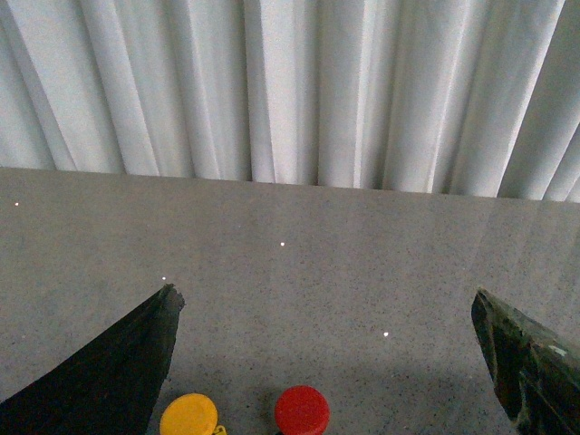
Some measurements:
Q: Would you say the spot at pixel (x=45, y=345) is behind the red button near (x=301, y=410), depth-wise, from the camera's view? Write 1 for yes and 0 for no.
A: 1
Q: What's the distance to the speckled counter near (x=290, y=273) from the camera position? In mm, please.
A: 484
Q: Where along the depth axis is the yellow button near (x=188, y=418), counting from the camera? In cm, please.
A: 23.9
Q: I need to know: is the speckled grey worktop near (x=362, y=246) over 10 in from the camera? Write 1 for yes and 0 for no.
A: 1
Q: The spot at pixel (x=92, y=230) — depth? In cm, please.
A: 57.9
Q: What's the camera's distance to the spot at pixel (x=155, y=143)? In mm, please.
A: 708
